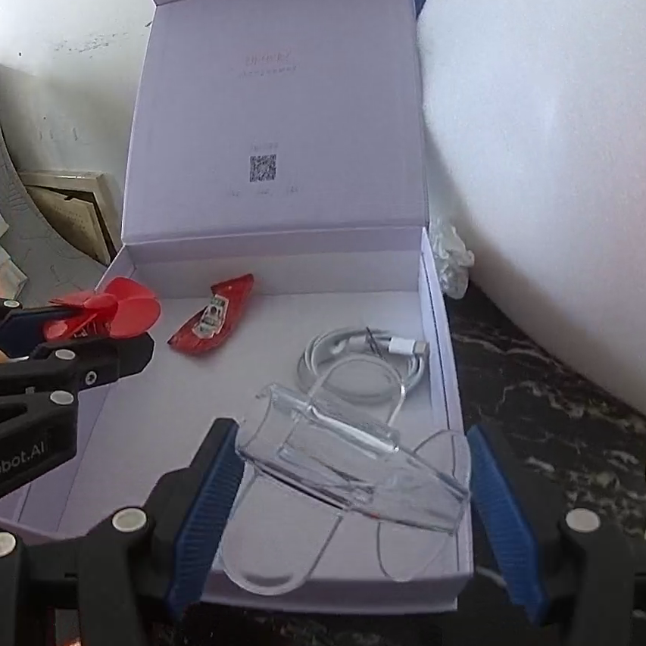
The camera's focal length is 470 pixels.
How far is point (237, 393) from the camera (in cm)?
27.8
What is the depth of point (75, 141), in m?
0.76
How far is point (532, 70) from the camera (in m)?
0.23
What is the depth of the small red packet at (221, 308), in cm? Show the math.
Physical size ~ 7.3 cm
Opposite edges: (185, 354), (250, 274)
Apparent size = sqrt((250 - 185)**2 + (354 - 274)**2) = 103 px
Depth = focal length * physical size / apparent size = 470 * 7.3 / 103 = 33.3 cm
